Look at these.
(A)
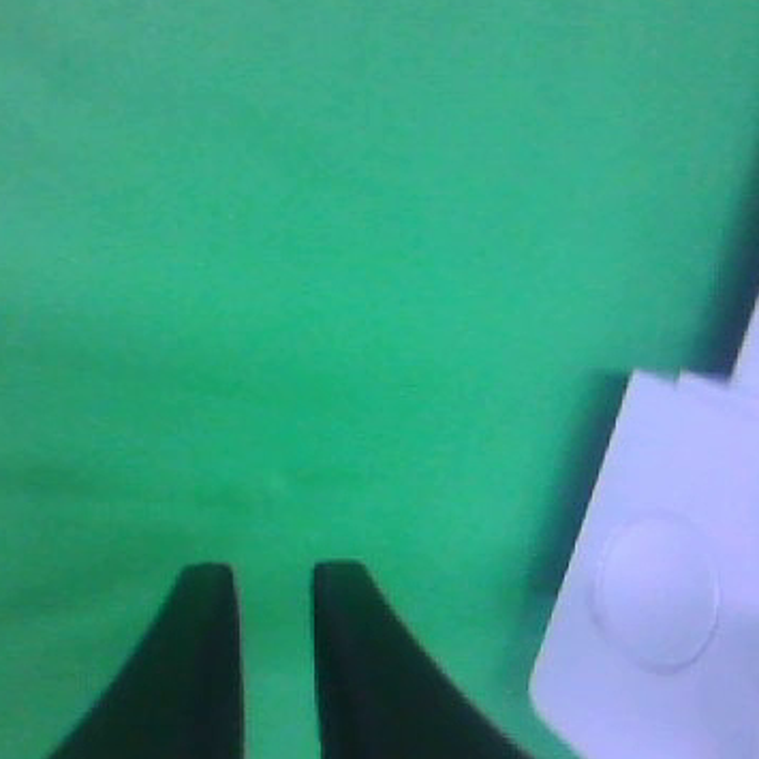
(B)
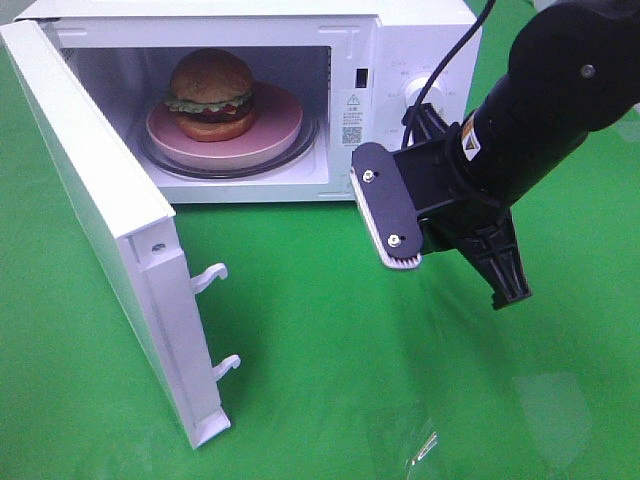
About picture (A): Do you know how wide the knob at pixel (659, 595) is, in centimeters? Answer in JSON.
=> {"answer_cm": 3.1}
